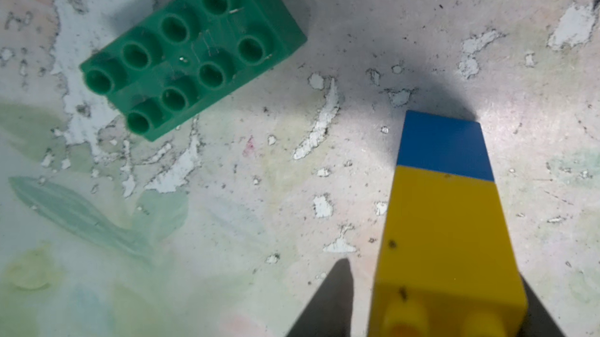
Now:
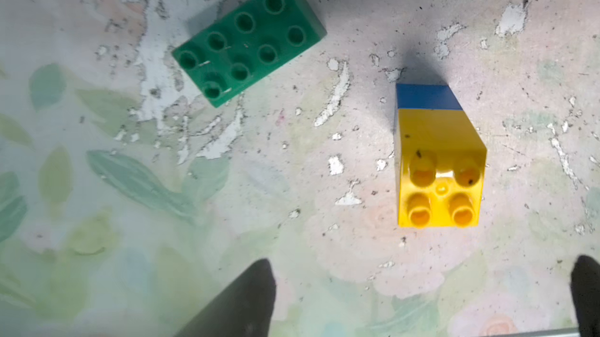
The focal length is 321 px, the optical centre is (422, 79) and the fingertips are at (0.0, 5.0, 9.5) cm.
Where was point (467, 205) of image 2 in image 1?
out of view
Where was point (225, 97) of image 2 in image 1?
[160, 130]
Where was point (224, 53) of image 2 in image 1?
[151, 70]
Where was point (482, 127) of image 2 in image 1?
[518, 168]
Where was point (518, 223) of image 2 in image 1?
[555, 282]
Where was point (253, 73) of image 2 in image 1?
[193, 100]
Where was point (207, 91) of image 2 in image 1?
[134, 122]
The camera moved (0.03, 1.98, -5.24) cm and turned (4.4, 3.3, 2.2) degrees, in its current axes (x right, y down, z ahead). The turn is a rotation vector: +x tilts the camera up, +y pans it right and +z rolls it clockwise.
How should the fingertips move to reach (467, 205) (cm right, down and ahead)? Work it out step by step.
Same point in image 1: out of view, so can't triangulate
Estimated depth ≈ 11.5 cm
Right of the camera ≈ 1.6 cm
Down from the camera ≈ 4.2 cm
From the fingertips = (right, down, depth) − fingertips = (1.6, 4.2, 11.5) − (0.0, 5.0, 9.5) = (1.6, -0.8, 2.0) cm
Between the fingers? no
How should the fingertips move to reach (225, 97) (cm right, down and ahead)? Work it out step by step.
Same point in image 1: (160, 130)
Lens distortion: small
Corrected for the turn = (160, 130) rotated by (-4.4, -3.3, -2.2) degrees = (126, 170)
Disparity in x = 126 − 225 = -99 px
Pixels from centre = 126 − 422 = -296 px
Depth = (focal length × move right − pixels from centre × move ahead) ÷ disparity = (321 × 0.03 − (-296) × (-5.24)) ÷ (-99) = (9.63 − 1551.04) ÷ (-99) = -1541.41 ÷ (-99) = 15.6 cm
Right of the camera = (x − centre x) × depth ÷ focal length = (225 − 422) × 15.6 ÷ 321 = -9.6 cm
Down from the camera = (y − centre y) × depth ÷ focal length = (97 − 79) × 15.6 ÷ 321 = 0.9 cm
From the fingertips = (right, down, depth) − fingertips = (-9.6, 0.9, 15.6) − (0.0, 5.0, 9.5) = (-9.6, -4.1, 6.1) cm
Between the fingers? no
